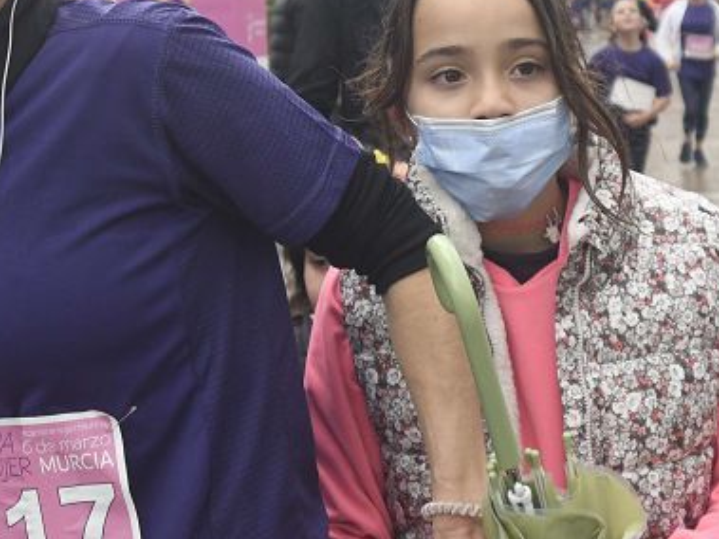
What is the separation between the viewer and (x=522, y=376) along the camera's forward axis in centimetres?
197

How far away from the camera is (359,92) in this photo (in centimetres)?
234

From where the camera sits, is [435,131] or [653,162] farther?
[653,162]

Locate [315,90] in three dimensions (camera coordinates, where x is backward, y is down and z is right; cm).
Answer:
(-402, -42, -10)

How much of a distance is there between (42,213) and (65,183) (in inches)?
1.5

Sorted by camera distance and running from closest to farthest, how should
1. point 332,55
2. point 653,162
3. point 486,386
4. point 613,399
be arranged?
1. point 486,386
2. point 613,399
3. point 332,55
4. point 653,162

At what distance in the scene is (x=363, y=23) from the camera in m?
3.96

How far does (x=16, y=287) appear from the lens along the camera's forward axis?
1.78 m

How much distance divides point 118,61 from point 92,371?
12.5 inches

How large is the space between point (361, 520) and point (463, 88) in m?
0.51

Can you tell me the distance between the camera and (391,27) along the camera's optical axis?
211cm

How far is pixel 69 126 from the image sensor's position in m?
1.79

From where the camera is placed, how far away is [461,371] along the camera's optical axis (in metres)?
1.77

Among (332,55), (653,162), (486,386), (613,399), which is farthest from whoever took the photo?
(653,162)

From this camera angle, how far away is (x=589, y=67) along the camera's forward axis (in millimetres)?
2108

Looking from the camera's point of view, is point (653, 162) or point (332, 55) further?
point (653, 162)

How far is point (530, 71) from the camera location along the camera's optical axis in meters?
2.03

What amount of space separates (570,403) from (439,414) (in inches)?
9.1

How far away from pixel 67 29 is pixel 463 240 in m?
0.51

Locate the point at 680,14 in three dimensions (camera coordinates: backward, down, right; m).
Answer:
(-16.84, -2.53, 3.18)

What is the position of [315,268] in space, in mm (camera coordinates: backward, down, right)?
(-3127, -3, -77)

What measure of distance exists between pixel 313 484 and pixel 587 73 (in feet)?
1.93

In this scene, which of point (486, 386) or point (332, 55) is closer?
point (486, 386)
